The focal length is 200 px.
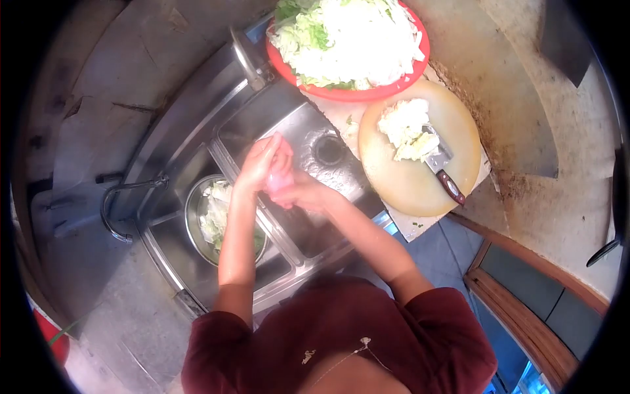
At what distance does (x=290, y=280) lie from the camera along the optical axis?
55.1 centimetres

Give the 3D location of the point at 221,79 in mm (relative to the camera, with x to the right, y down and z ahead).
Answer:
(-259, -303, 418)

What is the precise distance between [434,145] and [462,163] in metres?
0.122

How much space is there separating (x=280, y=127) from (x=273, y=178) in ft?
1.686

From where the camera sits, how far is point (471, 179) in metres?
0.426

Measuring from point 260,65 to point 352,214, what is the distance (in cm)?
40.0

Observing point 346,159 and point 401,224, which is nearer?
point 401,224

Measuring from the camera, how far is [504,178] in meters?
0.387

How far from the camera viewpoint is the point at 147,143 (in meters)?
0.409

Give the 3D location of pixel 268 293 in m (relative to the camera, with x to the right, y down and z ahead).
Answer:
(-0.163, 0.306, 0.566)

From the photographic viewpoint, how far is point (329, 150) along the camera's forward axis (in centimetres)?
76.5

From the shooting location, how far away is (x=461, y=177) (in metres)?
0.421

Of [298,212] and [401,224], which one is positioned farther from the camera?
[298,212]

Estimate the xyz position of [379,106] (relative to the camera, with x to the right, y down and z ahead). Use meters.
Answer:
(0.139, -0.207, 0.423)

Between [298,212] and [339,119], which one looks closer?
[339,119]

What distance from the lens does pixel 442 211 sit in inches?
18.04

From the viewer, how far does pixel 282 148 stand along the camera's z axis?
0.317m

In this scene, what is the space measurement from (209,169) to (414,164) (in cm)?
68.8

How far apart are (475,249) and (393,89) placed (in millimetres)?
1553

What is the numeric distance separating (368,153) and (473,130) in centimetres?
31.7

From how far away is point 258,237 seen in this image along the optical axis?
77.3cm
